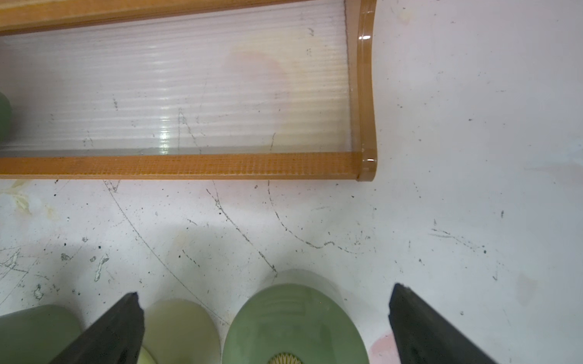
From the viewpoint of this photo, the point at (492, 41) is 24.4 cm away.
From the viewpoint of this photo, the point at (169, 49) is 26.3 cm away.
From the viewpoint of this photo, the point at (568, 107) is 23.1 cm away.
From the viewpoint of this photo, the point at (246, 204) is 23.3 cm away.
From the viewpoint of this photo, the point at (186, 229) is 23.3 cm away.
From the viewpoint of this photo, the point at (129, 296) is 9.0 cm away.
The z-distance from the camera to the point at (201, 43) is 26.2 cm.
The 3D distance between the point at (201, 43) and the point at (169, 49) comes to 3.7 cm.
